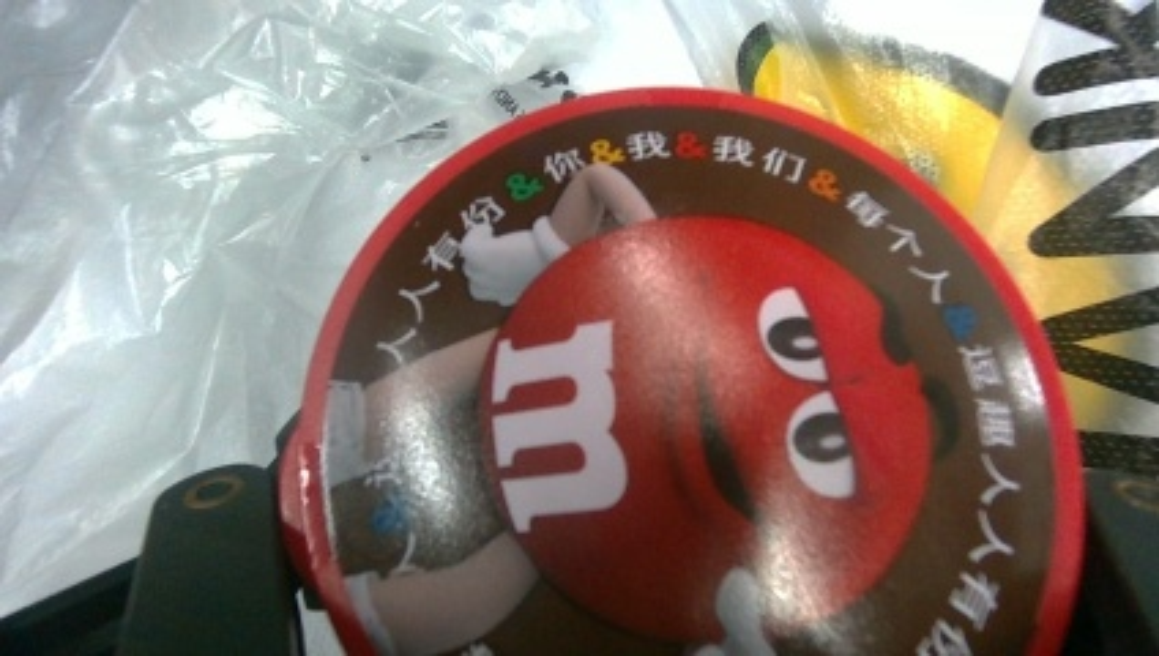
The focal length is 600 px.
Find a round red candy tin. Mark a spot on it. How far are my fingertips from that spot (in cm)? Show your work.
Where the fingertips would meet: at (625, 362), depth ~ 11.2 cm
Round red candy tin: at (687, 433), depth ~ 4.1 cm
Ahead = object depth - fingertip depth = 4.1 - 11.2 = -7.1 cm
Right of the fingertips ~ -0.1 cm
Down from the fingertips ~ 0.1 cm
Total distance = sqrt(ahead**2 + right**2 + down**2) = sqrt((-7.1)**2 + (-0.1)**2 + 0.1**2) = 7.1 cm
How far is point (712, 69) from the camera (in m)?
0.147
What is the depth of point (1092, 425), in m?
0.097
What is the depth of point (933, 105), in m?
0.122
